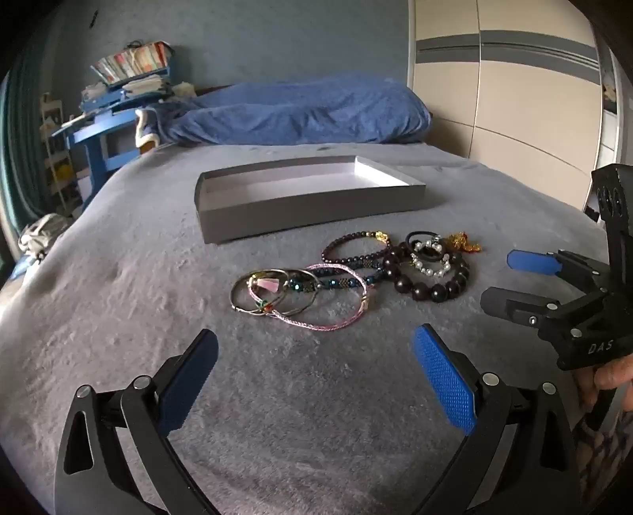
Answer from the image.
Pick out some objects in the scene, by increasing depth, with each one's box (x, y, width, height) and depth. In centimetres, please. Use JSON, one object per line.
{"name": "pink braided bracelet", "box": [248, 263, 120, 69], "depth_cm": 16.2}
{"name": "black bead bracelet", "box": [383, 252, 87, 51], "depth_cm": 16.7}
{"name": "black hair tie", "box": [405, 231, 42, 31], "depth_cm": 21.5}
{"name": "black bead bracelet", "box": [321, 231, 71, 34], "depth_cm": 24.1}
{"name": "gray cardboard box", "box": [194, 156, 232, 88], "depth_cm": 31.9}
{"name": "blue blanket", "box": [143, 74, 288, 71], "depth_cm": 96.6}

